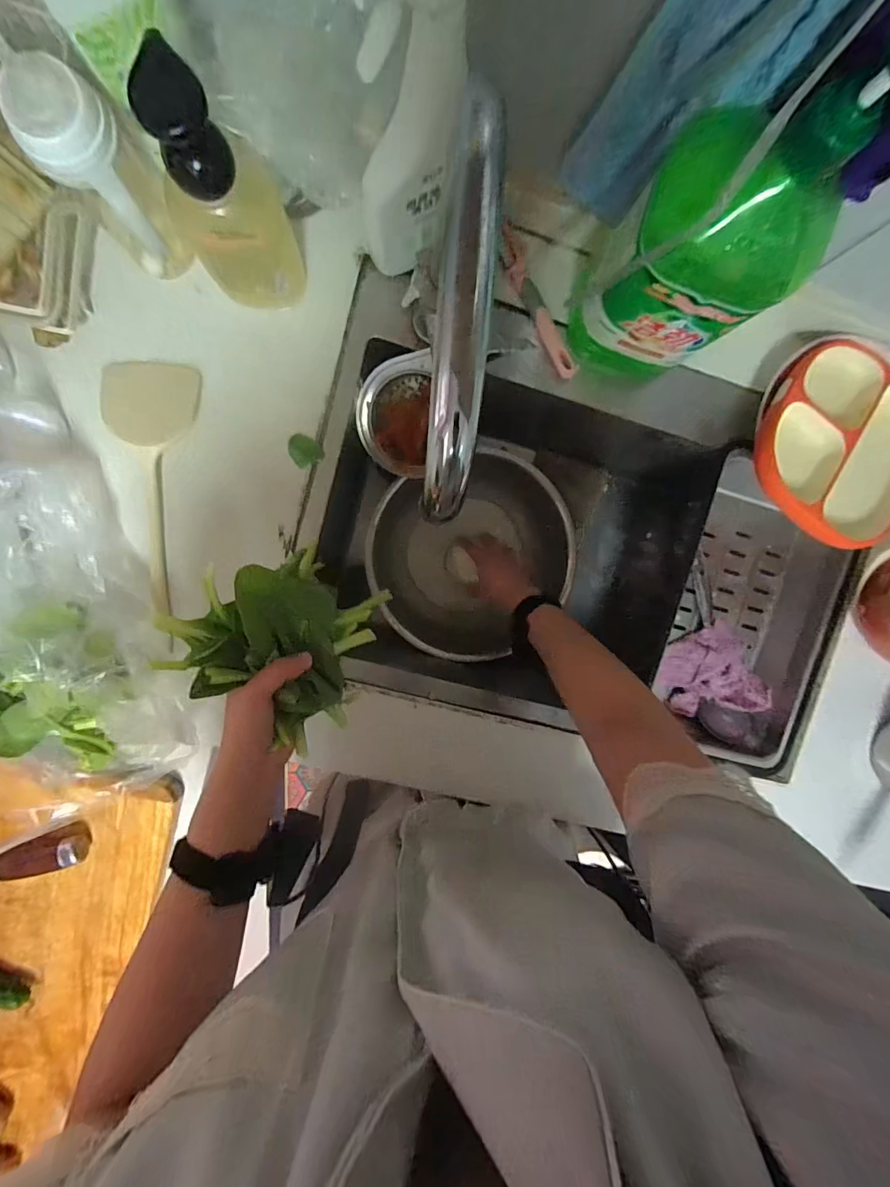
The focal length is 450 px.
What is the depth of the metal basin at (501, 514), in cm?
66.1
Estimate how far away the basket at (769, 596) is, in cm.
59.0
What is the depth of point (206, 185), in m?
0.33
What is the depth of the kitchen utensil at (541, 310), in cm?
49.2
